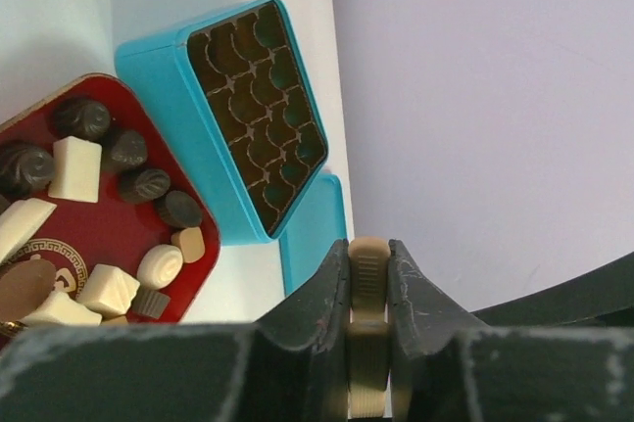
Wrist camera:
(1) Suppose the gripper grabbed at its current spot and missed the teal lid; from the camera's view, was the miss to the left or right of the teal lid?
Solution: right
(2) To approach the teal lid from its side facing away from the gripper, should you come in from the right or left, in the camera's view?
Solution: left
